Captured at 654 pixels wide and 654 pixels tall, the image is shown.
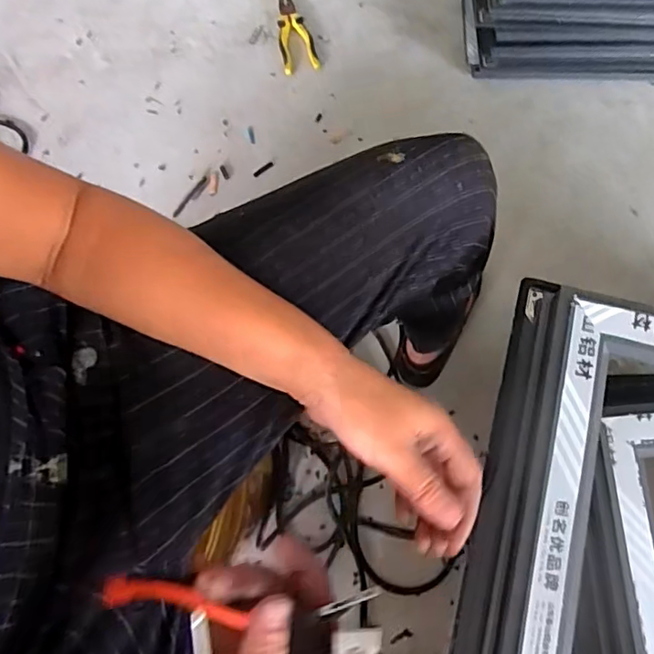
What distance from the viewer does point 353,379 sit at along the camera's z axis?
1.143 feet

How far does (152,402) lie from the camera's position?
17.61 inches

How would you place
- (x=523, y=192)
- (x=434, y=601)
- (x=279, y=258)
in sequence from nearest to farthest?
(x=279, y=258) → (x=434, y=601) → (x=523, y=192)

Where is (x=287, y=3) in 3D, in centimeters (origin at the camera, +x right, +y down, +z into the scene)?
(-7.6, -65.8, 106.5)

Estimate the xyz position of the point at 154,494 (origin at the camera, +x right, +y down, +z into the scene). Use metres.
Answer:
(-0.120, 0.120, 0.452)

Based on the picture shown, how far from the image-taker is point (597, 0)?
76.2 cm

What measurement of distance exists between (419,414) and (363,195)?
0.181 meters

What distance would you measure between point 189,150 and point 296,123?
7.86 inches

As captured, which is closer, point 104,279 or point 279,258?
point 104,279

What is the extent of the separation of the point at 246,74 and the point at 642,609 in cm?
104.9

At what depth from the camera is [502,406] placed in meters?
0.500

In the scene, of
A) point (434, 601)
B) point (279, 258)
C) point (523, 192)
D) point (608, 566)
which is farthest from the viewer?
point (523, 192)

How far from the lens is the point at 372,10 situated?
3.501 feet

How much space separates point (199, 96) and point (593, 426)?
956 mm

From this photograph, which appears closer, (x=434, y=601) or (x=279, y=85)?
(x=434, y=601)

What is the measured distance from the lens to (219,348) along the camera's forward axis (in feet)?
1.260

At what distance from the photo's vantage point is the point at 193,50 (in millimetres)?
1093

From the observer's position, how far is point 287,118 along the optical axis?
1.029 meters

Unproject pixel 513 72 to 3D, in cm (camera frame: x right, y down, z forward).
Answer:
(36.4, -49.9, 96.4)

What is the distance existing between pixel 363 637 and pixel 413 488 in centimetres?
7.9

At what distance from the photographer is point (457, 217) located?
0.434 m

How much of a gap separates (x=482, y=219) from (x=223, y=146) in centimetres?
69.8

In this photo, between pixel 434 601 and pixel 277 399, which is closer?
pixel 277 399
